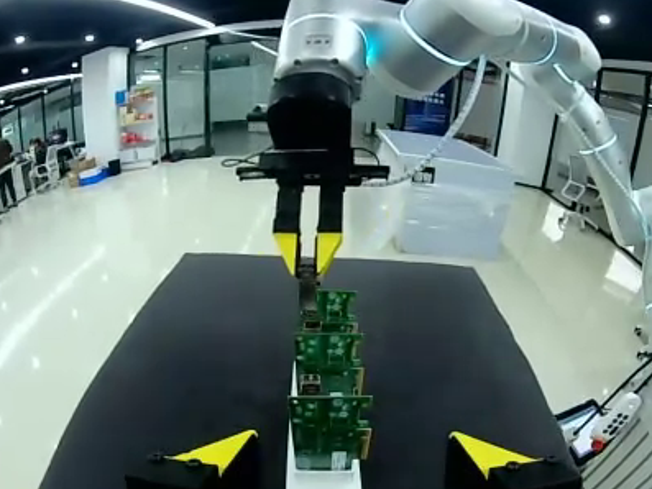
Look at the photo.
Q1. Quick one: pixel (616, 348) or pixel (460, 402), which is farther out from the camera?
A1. pixel (616, 348)

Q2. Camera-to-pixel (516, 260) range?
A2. around 2.594 metres

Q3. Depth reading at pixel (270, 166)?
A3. around 0.300 metres

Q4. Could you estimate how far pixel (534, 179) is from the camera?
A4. around 4.909 metres

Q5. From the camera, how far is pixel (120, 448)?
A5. around 0.317 metres

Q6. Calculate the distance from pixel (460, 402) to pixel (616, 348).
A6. around 2.004 metres

